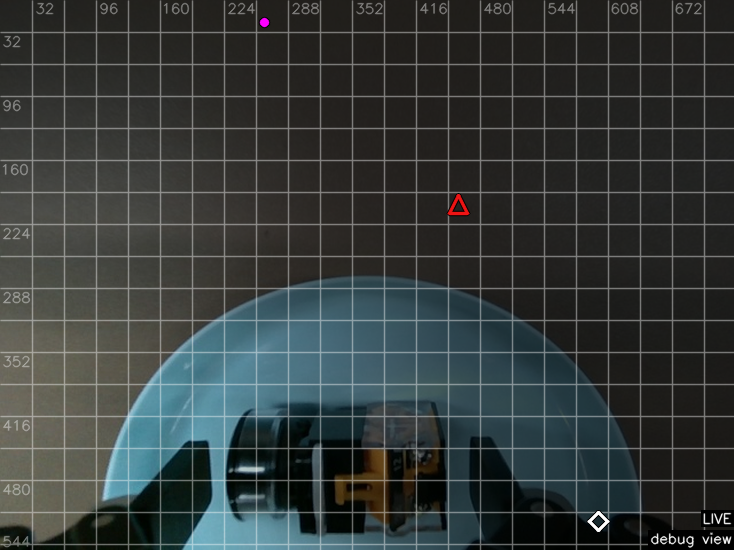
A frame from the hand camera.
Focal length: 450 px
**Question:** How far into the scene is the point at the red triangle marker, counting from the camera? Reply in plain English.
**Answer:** 160mm, roughly.

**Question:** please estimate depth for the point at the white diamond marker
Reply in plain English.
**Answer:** 159mm from the camera.

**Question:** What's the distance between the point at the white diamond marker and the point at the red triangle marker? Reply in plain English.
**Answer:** Looks like 126mm.

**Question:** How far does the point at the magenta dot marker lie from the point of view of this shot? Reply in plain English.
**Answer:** Around 156mm.

